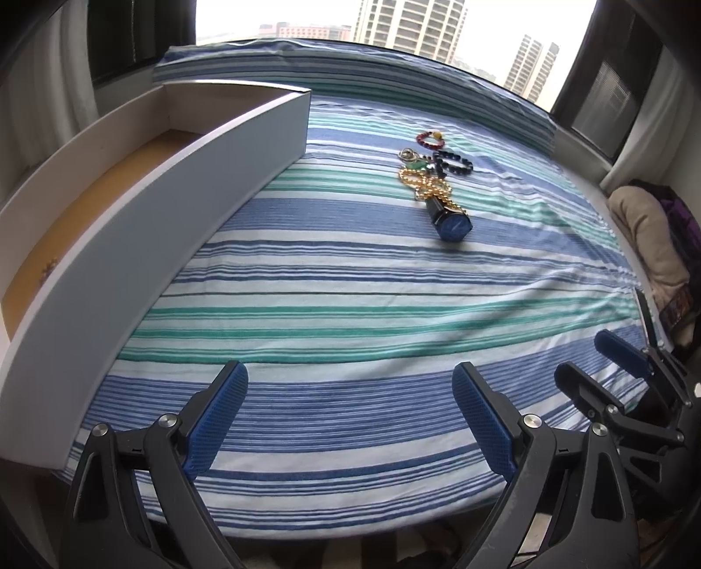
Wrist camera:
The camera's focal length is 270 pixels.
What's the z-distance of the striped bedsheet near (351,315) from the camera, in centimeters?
22.4 cm.
